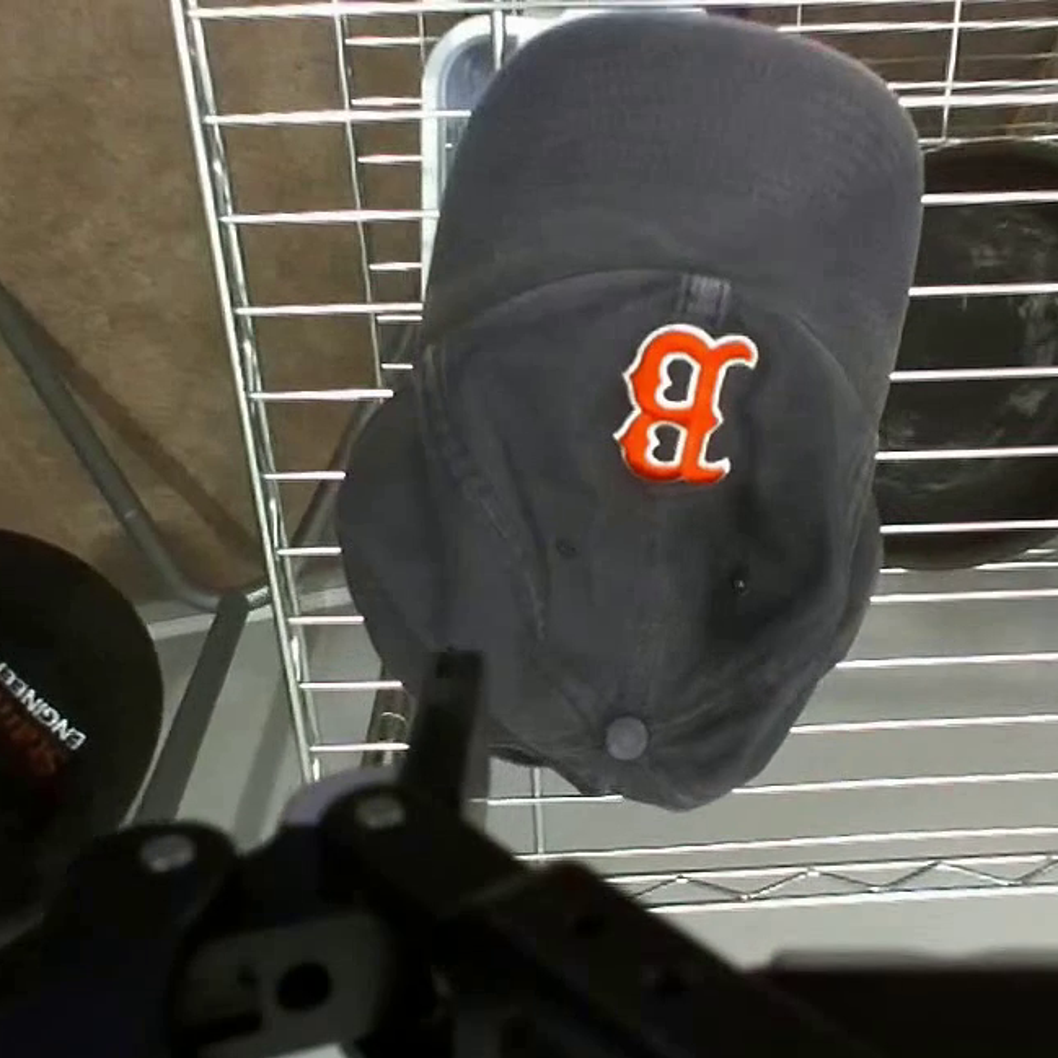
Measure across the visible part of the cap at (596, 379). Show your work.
Real size ~ 15.2 cm
Edges: (422, 319), (871, 476)
Apparent size = sqrt((871 - 422)**2 + (476 - 319)**2) = 476 px
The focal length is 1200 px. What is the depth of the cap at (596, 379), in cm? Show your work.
Depth = focal length * real size / apparent size = 1200 * 15.2 / 476 = 38.3 cm
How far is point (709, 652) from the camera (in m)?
0.38
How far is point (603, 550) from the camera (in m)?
0.38
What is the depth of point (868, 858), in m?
0.55
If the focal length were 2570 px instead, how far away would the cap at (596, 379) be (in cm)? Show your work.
Depth = focal length * real size / apparent size = 2570 * 15.2 / 476 = 82.1 cm
